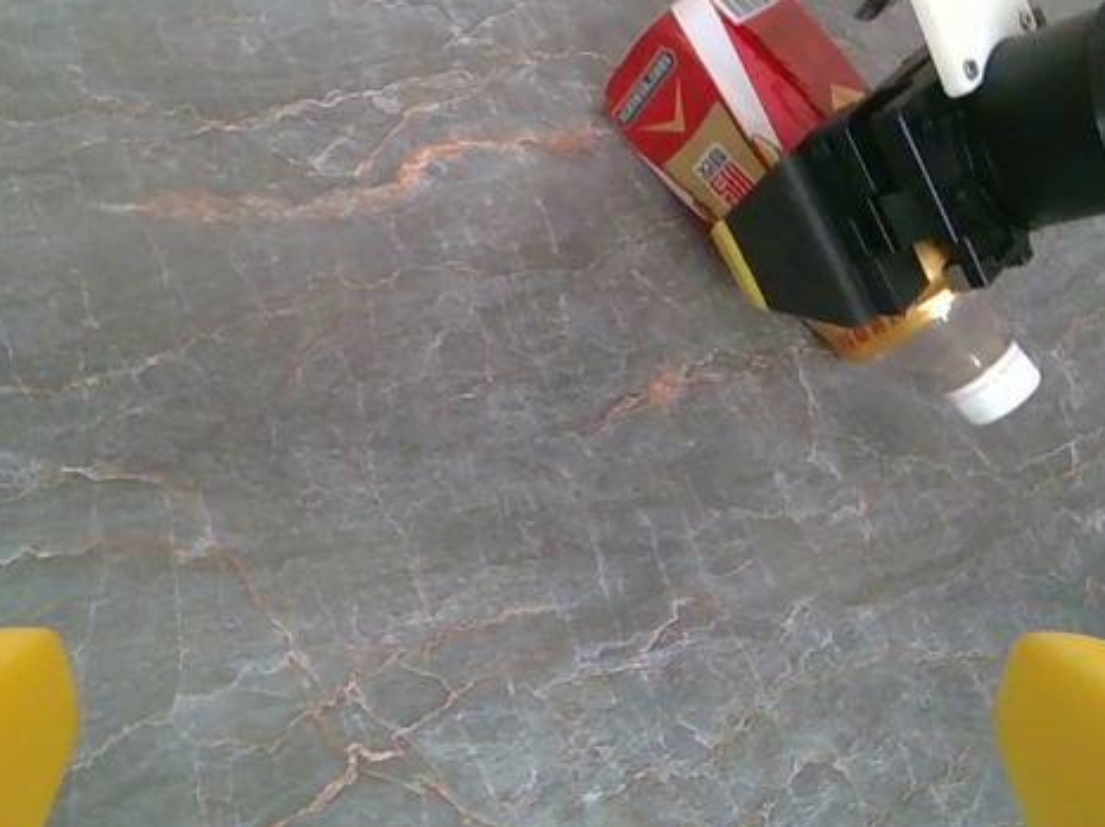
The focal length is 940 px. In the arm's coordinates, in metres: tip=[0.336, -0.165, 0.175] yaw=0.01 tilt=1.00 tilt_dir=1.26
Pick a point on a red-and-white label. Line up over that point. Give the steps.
Red-and-white label: pixel (736, 81)
Spot straight below the gripper: (258, 753)
Gap right in the image ≈ 0.123 m
Gap up in the image ≈ 0.205 m
Image right, in the arm's axes = (cos(yaw), sin(yaw)) = (cos(0.01), sin(0.01)) = (1.000, 0.010)
Image up, in the arm's axes = (-sin(yaw), cos(yaw)) = (-0.010, 1.000)
Move = gap right * image right + gap up * image up = 0.123 * (1.000, 0.010) + 0.205 * (-0.010, 1.000) = (0.121, 0.206) m
New position = tip + move = (0.336, -0.165) + (0.121, 0.206) = (0.457, 0.041) m
Distance to move = sqrt(0.121^2 + 0.206^2) = 0.239 m
Lined up before the move (within 0.02 m)? 0.239 >= 0.02, so no
